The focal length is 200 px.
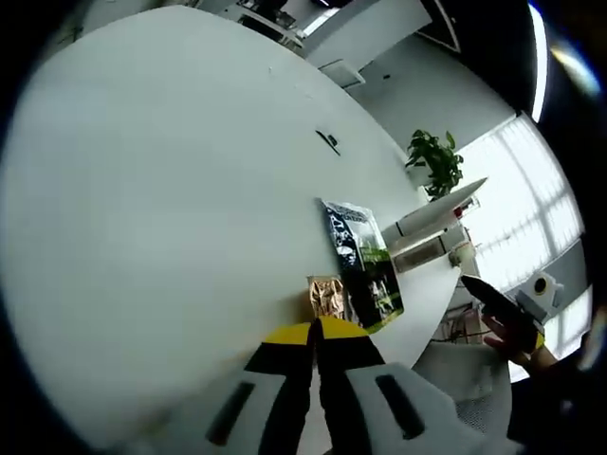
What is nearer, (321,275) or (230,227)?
(230,227)

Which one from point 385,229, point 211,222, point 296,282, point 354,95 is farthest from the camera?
point 354,95

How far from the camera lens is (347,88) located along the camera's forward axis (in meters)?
1.228

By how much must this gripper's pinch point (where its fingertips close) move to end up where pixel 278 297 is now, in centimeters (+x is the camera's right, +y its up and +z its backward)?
(-1.8, 0.1, -0.8)

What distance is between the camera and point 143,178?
96 mm

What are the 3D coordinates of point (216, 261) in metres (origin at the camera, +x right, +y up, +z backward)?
(-0.056, -0.021, -0.114)

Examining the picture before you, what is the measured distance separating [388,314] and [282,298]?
150 mm

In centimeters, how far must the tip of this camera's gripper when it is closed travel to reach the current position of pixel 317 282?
1.8

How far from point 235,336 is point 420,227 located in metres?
0.264

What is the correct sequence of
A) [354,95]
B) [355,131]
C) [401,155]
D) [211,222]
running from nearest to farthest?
[211,222] → [355,131] → [401,155] → [354,95]

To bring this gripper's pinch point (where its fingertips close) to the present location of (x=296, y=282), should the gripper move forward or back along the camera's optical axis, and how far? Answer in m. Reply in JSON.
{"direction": "forward", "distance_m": 0.025}

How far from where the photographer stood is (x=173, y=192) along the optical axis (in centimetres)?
10.9

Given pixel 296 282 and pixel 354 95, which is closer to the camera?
pixel 296 282

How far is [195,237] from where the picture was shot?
0.110 m

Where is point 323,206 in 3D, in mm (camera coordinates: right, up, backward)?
(18, 22, -218)

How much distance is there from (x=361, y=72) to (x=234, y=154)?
398.4cm

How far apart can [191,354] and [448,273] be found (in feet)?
2.958

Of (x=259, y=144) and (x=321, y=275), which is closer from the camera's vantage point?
(x=321, y=275)

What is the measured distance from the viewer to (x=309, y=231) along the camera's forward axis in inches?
7.29

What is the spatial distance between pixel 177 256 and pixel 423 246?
29.1 centimetres

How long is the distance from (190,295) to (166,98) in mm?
184

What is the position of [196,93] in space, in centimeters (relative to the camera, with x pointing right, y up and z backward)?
(-12.3, 14.8, -16.0)

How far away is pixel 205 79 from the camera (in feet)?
0.591

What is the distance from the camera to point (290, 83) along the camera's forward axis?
1.216 ft

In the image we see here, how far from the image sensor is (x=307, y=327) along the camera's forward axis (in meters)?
0.100

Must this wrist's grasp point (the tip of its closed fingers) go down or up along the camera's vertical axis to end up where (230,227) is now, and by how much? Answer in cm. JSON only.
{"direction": "up", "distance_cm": 5.0}

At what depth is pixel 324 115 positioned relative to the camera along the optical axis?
40.0 centimetres
